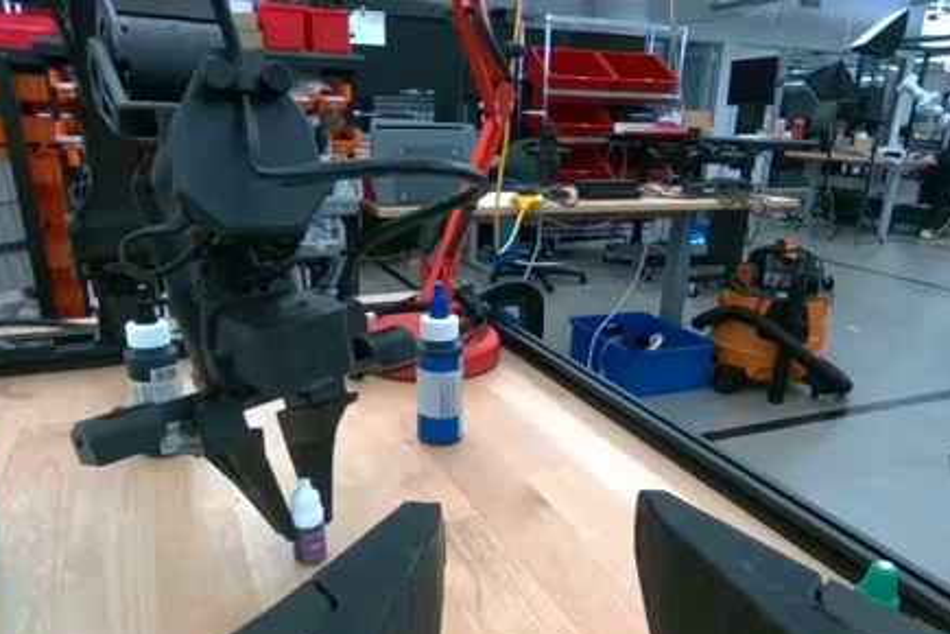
<question>If this photo were printed on clear film and viewed from the front, would the small bottle at [442, 350] be on the right or left of the green cap at [885, 571]?</question>
<answer>Left</answer>
<question>With pixel rows counted downward from the top edge, which has the larger row number, the green cap at [885, 571] or the small bottle at [442, 350]?</question>
<answer>The green cap</answer>
<question>Moving the small bottle at [442, 350] only sideways to close the gap with the green cap at [885, 571], does it go left or right?</question>
<answer>Right</answer>
